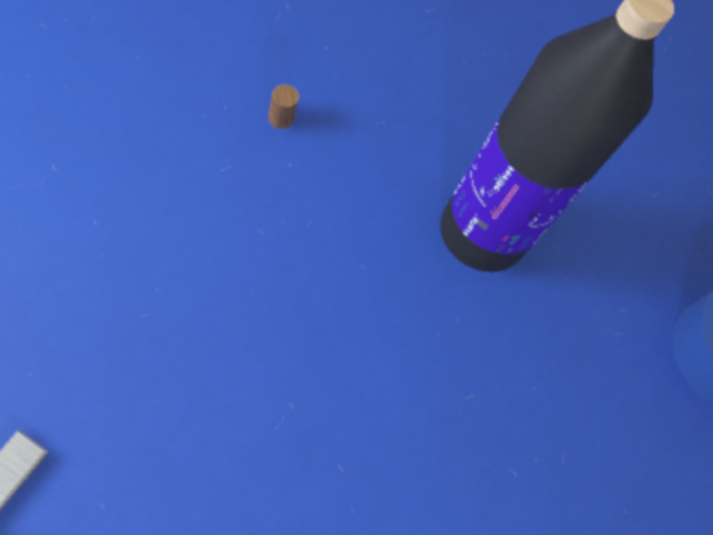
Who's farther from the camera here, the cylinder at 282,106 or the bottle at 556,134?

the cylinder

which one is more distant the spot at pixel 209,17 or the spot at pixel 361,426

the spot at pixel 209,17

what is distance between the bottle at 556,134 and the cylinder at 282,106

284 mm

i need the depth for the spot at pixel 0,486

620 mm

